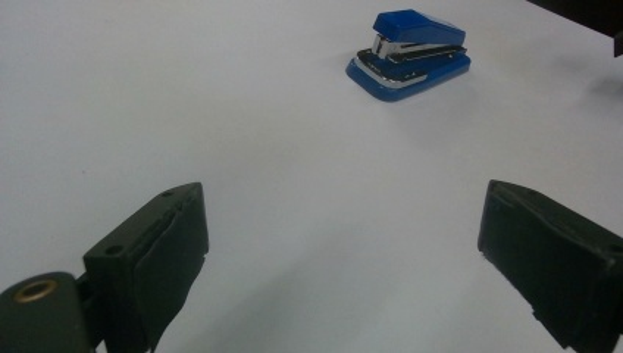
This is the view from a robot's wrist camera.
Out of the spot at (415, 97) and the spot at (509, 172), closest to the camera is the spot at (509, 172).
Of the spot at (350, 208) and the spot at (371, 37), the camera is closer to the spot at (350, 208).
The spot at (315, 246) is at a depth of 167 millimetres.
